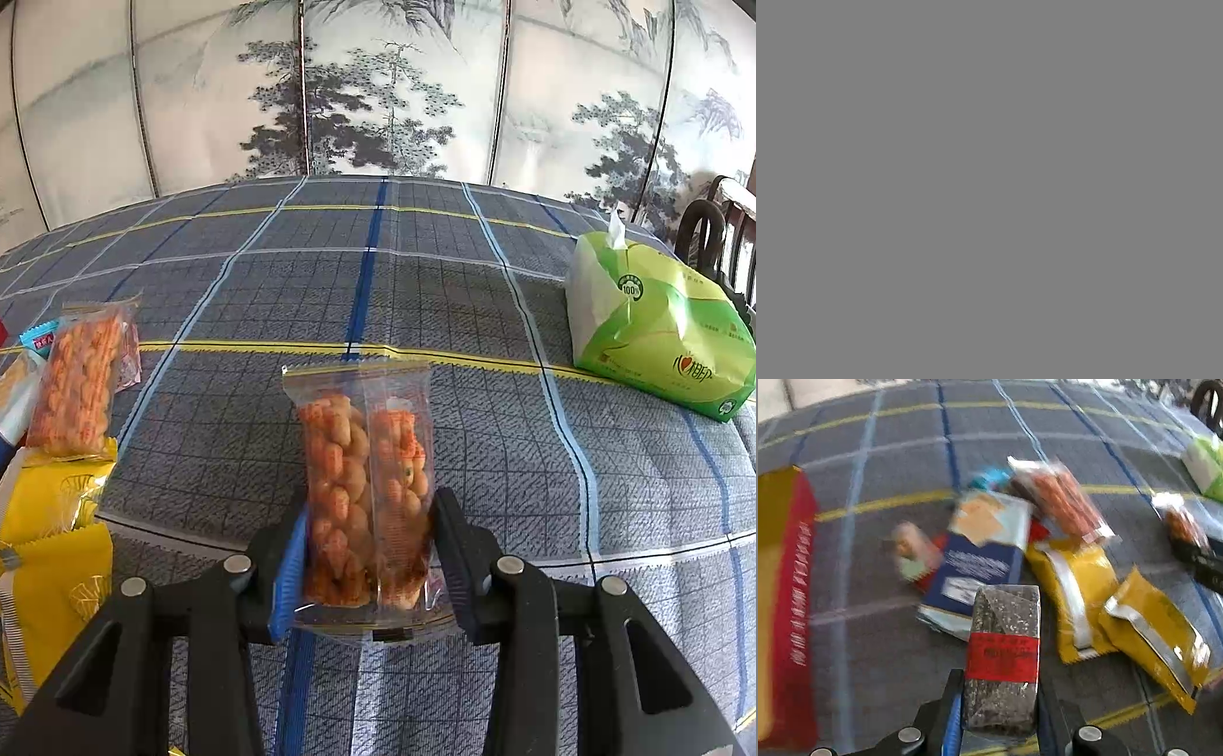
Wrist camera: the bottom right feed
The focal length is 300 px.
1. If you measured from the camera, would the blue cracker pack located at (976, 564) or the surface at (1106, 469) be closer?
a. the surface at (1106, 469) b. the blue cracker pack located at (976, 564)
b
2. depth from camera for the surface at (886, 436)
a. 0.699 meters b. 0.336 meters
b
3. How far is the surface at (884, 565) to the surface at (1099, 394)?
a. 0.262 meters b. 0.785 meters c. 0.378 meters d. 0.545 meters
d
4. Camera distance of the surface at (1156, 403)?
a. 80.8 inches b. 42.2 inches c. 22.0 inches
c
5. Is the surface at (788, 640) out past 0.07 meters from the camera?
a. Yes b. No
a
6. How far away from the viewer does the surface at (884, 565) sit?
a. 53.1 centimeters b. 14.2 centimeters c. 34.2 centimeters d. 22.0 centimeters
d
